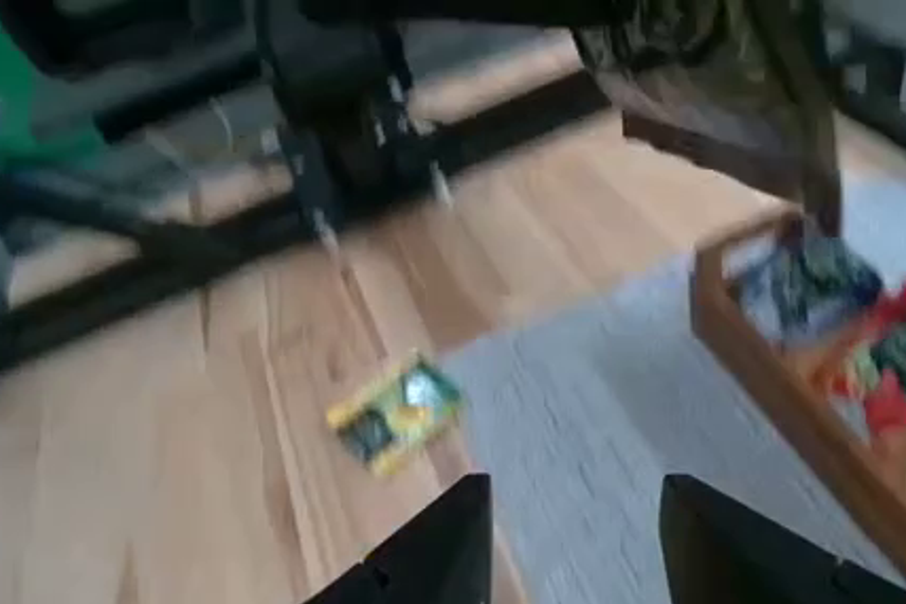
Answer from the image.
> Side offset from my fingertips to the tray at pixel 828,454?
142 millimeters right
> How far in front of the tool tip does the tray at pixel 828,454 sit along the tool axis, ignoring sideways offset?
208 millimeters
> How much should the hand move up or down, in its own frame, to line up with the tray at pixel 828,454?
97 millimeters down
